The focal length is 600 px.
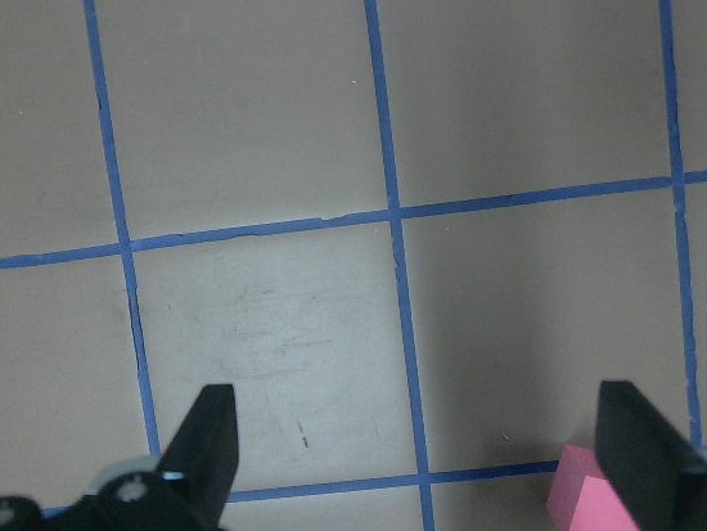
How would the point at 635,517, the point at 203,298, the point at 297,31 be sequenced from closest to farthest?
the point at 635,517 < the point at 297,31 < the point at 203,298

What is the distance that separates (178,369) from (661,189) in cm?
44.2

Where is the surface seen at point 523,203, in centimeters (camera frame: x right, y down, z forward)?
(14.3, -5.2, 50.1)

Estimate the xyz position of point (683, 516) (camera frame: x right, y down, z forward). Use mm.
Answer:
(55, 42, 100)

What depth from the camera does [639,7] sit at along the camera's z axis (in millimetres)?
477

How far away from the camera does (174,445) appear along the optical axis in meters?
0.117

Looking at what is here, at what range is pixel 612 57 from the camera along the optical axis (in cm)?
48.3

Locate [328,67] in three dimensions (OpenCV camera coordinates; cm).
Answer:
(-2.1, -16.5, 49.9)

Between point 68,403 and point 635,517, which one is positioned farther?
point 68,403

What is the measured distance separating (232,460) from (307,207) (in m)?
0.384

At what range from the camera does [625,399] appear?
0.130 m

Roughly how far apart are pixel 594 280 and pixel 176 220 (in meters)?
0.361

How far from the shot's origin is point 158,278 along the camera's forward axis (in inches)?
20.84

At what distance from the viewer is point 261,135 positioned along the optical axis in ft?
1.670

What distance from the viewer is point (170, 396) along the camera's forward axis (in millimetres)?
541

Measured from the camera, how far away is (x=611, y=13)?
47.9 cm

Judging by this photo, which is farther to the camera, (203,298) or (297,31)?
(203,298)

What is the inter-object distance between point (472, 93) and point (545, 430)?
11.66 inches

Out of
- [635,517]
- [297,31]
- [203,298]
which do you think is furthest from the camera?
[203,298]

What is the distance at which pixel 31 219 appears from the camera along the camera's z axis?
53.0 centimetres

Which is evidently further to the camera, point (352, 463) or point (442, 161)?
point (352, 463)

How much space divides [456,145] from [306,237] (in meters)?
0.149

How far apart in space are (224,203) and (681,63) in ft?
1.307
